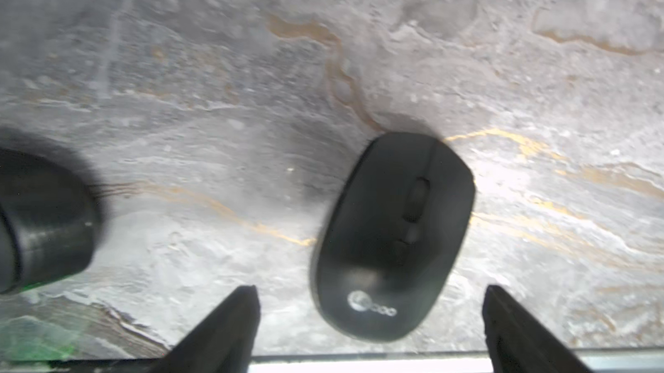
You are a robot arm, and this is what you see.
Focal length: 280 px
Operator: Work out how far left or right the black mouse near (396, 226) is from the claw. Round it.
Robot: Right 1 cm.
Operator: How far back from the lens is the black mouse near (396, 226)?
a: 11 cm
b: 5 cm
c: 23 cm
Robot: a
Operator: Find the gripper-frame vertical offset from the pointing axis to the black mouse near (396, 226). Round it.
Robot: Up 1 cm.
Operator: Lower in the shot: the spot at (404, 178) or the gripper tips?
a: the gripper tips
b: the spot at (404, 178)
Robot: a
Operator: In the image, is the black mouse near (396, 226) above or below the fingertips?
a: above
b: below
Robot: a
